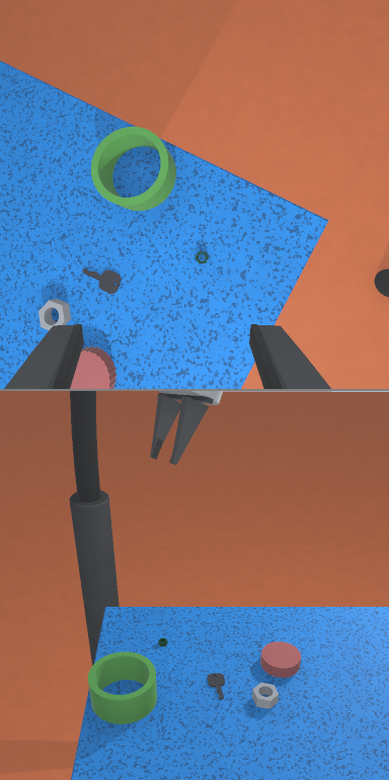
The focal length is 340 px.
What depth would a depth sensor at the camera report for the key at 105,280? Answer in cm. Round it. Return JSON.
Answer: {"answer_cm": 41}
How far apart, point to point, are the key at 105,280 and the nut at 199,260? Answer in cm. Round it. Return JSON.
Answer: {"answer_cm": 12}
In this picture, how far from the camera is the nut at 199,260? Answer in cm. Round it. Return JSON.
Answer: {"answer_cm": 39}
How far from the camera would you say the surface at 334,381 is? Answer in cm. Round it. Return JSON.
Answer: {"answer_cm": 117}
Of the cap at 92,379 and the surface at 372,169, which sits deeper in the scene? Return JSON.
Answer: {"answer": "surface at 372,169"}
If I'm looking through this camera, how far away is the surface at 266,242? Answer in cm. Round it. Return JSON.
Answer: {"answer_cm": 39}
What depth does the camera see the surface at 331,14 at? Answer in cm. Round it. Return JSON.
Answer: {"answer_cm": 139}
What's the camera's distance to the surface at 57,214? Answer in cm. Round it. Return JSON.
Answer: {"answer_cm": 43}
